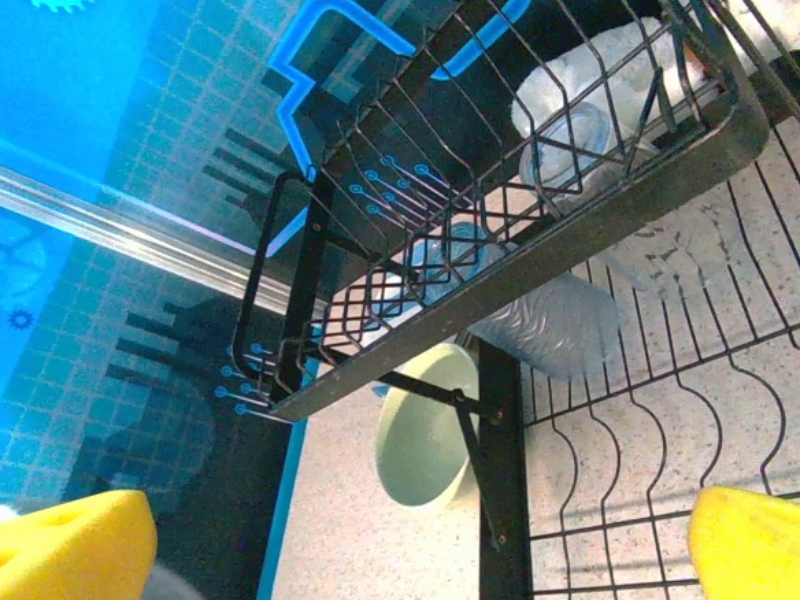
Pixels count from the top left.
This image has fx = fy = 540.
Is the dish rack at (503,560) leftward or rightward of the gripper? Right.
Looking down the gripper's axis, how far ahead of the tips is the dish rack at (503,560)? The dish rack at (503,560) is 19.7 cm ahead.
